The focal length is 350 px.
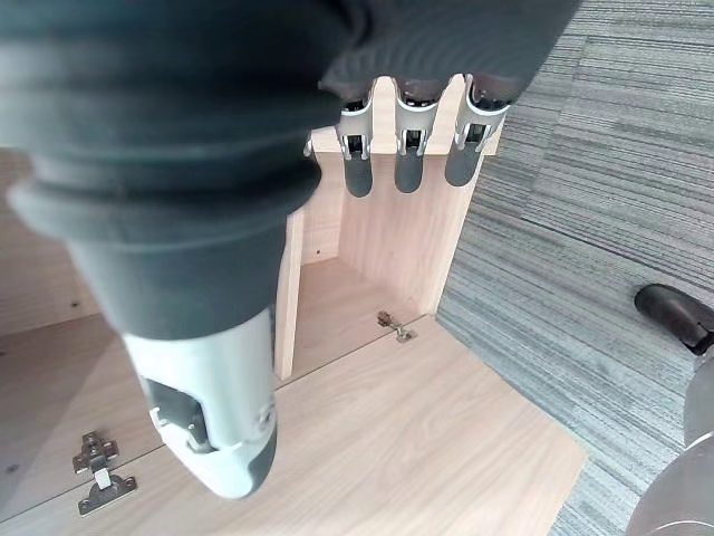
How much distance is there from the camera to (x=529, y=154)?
65.2cm

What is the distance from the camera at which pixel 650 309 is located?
541mm

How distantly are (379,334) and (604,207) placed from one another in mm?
450

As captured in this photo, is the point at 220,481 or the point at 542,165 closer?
the point at 220,481

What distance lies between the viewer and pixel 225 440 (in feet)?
0.271

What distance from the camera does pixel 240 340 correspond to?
74mm

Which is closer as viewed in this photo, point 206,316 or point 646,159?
point 206,316

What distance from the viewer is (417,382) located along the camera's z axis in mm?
668

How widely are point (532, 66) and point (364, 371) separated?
0.602 metres

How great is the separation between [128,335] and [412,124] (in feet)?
0.453

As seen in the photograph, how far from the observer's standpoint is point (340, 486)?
0.477 meters

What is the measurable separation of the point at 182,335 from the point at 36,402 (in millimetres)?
529

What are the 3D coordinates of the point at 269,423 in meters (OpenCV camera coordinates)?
(-0.018, 0.036, 0.092)

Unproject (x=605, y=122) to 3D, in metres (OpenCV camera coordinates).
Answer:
(0.420, -0.260, 0.559)

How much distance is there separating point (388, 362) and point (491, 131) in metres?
0.580

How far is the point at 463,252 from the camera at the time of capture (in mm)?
780

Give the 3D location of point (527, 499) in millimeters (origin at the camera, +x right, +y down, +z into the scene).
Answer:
(296, 338, 560)

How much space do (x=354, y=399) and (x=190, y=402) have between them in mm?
541

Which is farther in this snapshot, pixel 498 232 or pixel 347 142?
pixel 498 232

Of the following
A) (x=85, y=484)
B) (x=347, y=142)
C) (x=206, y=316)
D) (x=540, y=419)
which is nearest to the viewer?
(x=206, y=316)

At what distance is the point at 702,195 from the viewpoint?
19.22 inches

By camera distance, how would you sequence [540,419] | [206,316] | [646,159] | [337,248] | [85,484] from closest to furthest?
[206,316], [85,484], [646,159], [540,419], [337,248]

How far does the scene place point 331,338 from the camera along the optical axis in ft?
2.283
